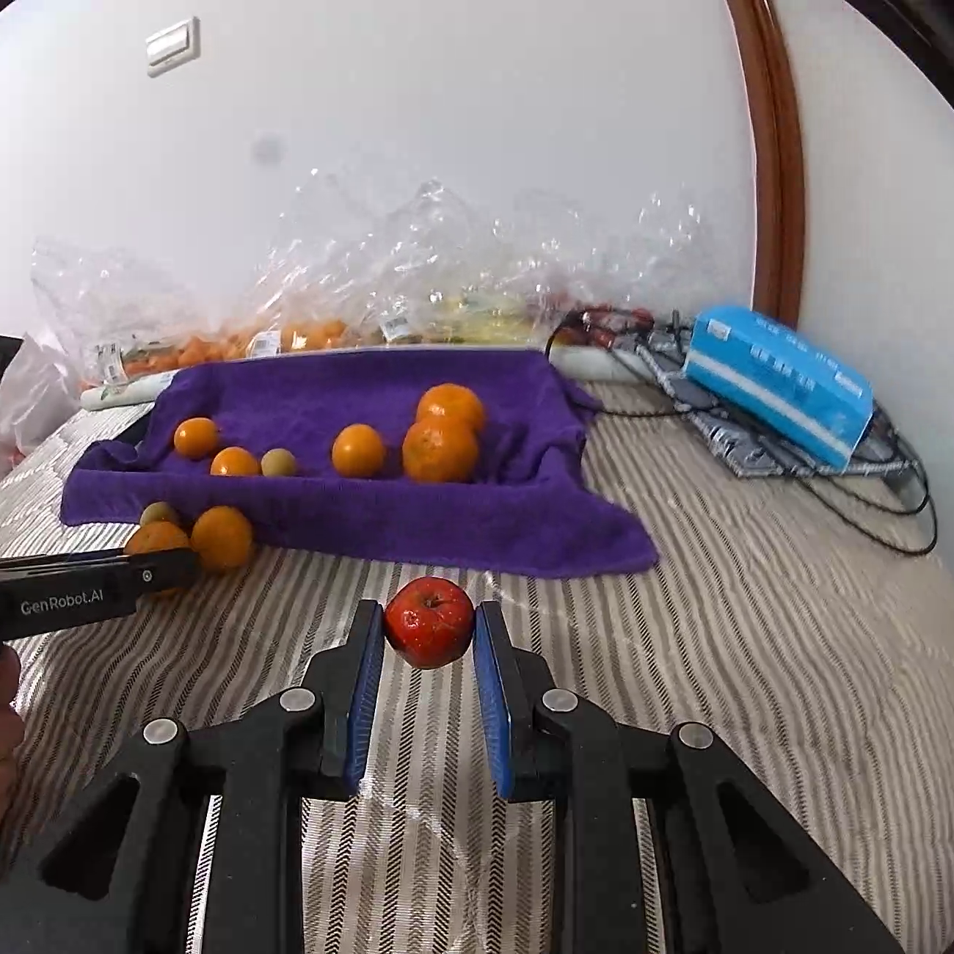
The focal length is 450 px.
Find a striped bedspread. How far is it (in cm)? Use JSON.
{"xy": [751, 624], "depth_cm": 16.2}
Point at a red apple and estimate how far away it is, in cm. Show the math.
Position in the image: (429, 621)
Opposite edges: (399, 653), (464, 590)
Size in the image = sqrt((464 - 399)^2 + (653 - 590)^2) = 91 px
Real size ≈ 2.4 cm
Distance from the camera = focal length * real size / size in the image = 450 * 2.4 / 91 = 11.9 cm
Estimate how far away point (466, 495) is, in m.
0.199
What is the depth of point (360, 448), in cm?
25.7
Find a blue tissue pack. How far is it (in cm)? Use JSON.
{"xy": [780, 386], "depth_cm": 24.4}
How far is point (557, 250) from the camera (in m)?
0.398
